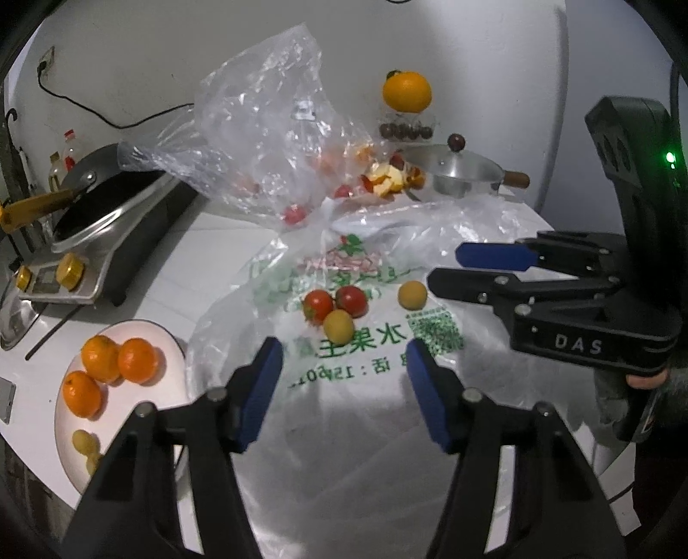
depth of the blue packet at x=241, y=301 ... No blue packet visible.
the surface at x=535, y=383 depth from viewpoint ... 6.4 inches.
proximity winner the surface at x=151, y=287 vs the flat printed bag at x=344, y=387 ... The flat printed bag at x=344, y=387.
nearer the camera, the surface at x=206, y=349 or the surface at x=247, y=305 ... The surface at x=206, y=349.
